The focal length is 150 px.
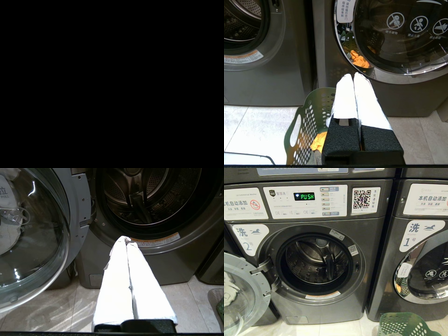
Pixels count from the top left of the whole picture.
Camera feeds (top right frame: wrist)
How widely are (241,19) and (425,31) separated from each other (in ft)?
3.451

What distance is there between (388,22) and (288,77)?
0.482 meters

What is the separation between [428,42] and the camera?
0.502 m

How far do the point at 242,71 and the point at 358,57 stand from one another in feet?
1.663

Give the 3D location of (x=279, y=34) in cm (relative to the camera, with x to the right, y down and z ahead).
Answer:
(-21.2, -18.5, 57.4)

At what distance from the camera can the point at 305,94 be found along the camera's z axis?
2.645ft

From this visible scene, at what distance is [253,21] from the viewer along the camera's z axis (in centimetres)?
101.9

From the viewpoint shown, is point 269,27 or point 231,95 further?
point 231,95

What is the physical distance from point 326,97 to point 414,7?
1.421 ft

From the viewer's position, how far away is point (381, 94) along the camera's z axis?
0.711m

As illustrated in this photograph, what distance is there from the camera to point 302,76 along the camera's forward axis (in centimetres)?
71.1

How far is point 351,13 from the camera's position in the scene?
0.447m

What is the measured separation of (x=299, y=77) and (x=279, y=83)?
0.109 metres

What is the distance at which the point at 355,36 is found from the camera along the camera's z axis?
501 mm

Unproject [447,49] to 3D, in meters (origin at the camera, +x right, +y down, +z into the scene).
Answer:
(0.395, -0.122, 0.521)

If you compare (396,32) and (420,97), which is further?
(420,97)

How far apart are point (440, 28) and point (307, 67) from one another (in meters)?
0.522

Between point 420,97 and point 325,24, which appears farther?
point 420,97

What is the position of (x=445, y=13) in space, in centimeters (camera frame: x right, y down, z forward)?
(32.3, -21.0, 43.4)

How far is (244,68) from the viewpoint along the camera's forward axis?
66.4 cm

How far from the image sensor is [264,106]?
88.8 cm
